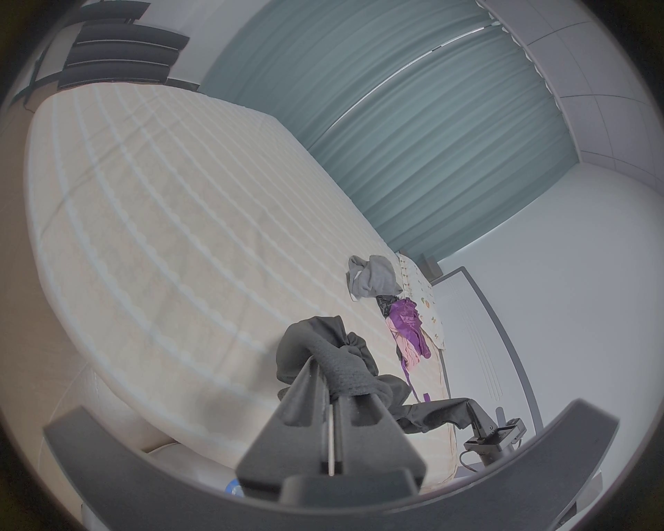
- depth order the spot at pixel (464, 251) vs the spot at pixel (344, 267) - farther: The spot at pixel (464, 251)
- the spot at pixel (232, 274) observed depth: 11.8 inches
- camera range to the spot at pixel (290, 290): 15.4 inches
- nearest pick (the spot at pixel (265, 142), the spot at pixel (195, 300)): The spot at pixel (195, 300)
